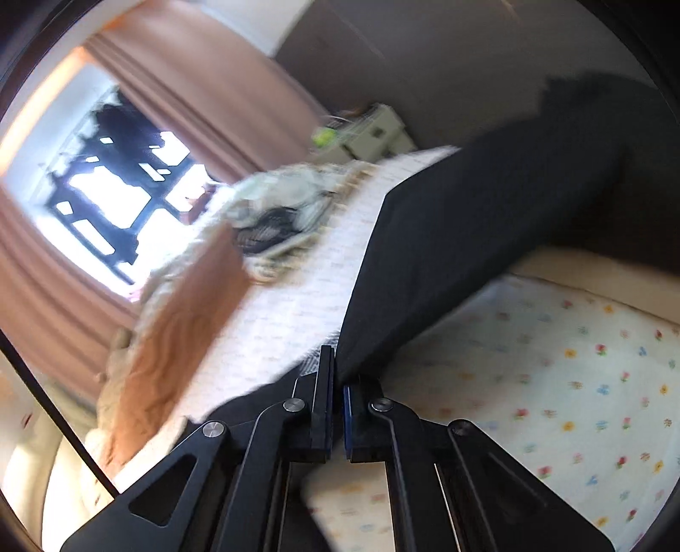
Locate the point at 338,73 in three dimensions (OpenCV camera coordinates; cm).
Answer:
(-0.7, -119.3, 110.1)

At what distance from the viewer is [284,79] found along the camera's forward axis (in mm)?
1259

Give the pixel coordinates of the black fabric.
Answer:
[468,238]

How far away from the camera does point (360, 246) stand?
1.127ft

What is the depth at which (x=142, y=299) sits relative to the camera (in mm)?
883

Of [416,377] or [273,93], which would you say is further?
[273,93]

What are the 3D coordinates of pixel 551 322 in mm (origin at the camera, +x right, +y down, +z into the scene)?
(131, 20, 125)

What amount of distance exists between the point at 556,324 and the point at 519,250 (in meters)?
0.07

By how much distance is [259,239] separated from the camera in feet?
1.85

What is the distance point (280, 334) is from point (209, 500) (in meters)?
0.33

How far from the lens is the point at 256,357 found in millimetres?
390

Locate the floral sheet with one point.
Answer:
(574, 382)

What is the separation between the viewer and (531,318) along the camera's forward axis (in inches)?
5.44

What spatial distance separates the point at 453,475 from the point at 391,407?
1.21 inches

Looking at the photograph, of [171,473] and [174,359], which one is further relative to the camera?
[174,359]

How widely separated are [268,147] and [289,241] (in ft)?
3.66

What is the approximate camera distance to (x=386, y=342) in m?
0.10

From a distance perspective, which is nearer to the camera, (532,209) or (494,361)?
(532,209)

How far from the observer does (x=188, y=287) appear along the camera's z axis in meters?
0.66
